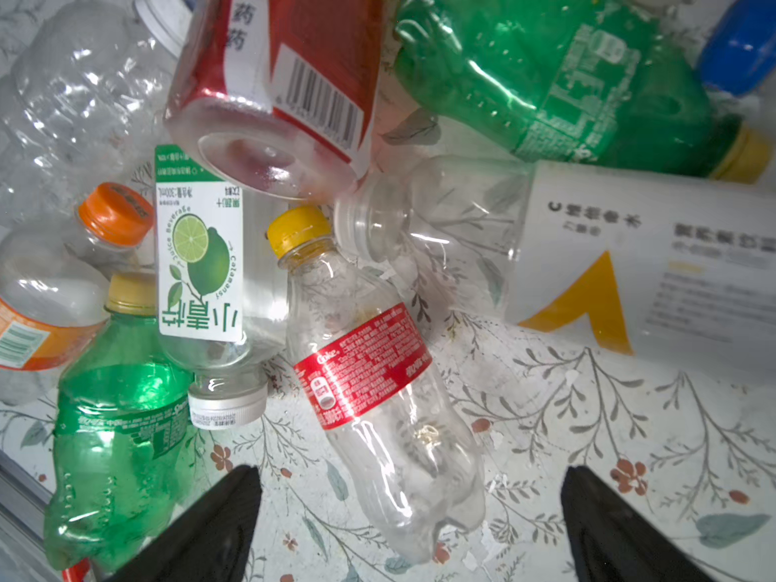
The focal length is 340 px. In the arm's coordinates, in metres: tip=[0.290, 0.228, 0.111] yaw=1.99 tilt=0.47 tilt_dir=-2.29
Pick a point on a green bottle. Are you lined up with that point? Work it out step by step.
Green bottle: at (567, 78)
Where the gripper would land: (445, 378)
Offset right in the picture ≈ 0.053 m
Offset up in the picture ≈ 0.127 m
Picture right, in the arm's axes = (cos(yaw), sin(yaw)) = (cos(1.99), sin(1.99)) = (-0.407, 0.913)
Picture up, in the arm's axes = (-sin(yaw), cos(yaw)) = (-0.913, -0.407)
Move = offset right · picture right + offset up · picture up = 0.053 · (-0.407, 0.913) + 0.127 · (-0.913, -0.407) = (-0.138, -0.003) m
Goal = tip + move = (0.290, 0.228) + (-0.138, -0.003) = (0.152, 0.225) m
Distance to move = √((-0.138)² + (-0.003)²) = 0.138 m
Lined up (within 0.02 m)? 0.138 ≥ 0.02, so no
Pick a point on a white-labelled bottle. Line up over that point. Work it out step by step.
White-labelled bottle: at (717, 278)
Where the gripper would land: (445, 378)
Offset right in the picture ≈ 0.091 m
Offset up in the picture ≈ 0.054 m
Picture right, in the arm's axes = (cos(yaw), sin(yaw)) = (cos(1.99), sin(1.99)) = (-0.407, 0.913)
Picture up, in the arm's axes = (-sin(yaw), cos(yaw)) = (-0.913, -0.407)
Move = offset right · picture right + offset up · picture up = 0.091 · (-0.407, 0.913) + 0.054 · (-0.913, -0.407) = (-0.086, 0.061) m
Goal = tip + move = (0.290, 0.228) + (-0.086, 0.061) = (0.204, 0.289) m
Distance to move = √((-0.086)² + 0.061²) = 0.105 m
Lined up to begin with (within 0.02 m)? 0.105 ≥ 0.02, so no
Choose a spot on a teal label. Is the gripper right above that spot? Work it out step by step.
Teal label: at (570, 132)
Where the gripper would land: (445, 378)
Offset right in the picture ≈ 0.055 m
Offset up in the picture ≈ 0.109 m
Picture right, in the arm's axes = (cos(yaw), sin(yaw)) = (cos(1.99), sin(1.99)) = (-0.407, 0.913)
Picture up, in the arm's axes = (-sin(yaw), cos(yaw)) = (-0.913, -0.407)
Move = offset right · picture right + offset up · picture up = 0.055 · (-0.407, 0.913) + 0.109 · (-0.913, -0.407) = (-0.122, 0.006) m
Goal = tip + move = (0.290, 0.228) + (-0.122, 0.006) = (0.168, 0.234) m
Distance to move = √((-0.122)² + 0.006²) = 0.122 m
Lined up (within 0.02 m)? 0.122 ≥ 0.02, so no
